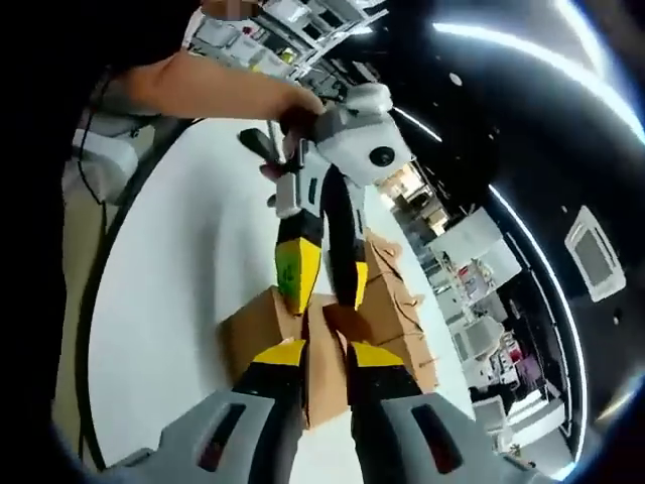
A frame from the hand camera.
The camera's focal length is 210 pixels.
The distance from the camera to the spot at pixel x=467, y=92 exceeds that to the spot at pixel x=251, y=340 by 1792 millimetres.
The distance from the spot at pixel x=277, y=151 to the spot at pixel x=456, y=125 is 3984 millimetres.
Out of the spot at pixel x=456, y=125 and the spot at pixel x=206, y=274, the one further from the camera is the spot at pixel x=456, y=125.
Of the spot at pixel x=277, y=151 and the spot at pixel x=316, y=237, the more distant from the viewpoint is the spot at pixel x=277, y=151.
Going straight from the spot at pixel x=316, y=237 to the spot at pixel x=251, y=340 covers 90 millimetres.
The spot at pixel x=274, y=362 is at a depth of 81 millimetres.
